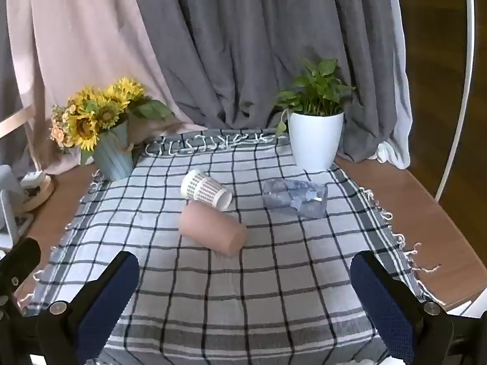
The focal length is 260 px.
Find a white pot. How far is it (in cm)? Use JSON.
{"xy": [314, 143], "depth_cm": 58.4}
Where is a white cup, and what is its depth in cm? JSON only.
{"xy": [205, 189], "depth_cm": 51.9}
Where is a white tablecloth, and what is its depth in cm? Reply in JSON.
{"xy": [224, 302], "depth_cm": 35.5}
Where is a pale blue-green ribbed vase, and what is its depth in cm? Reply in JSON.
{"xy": [114, 160], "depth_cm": 64.2}
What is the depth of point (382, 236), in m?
0.43
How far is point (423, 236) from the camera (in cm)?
41.3
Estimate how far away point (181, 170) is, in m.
0.69
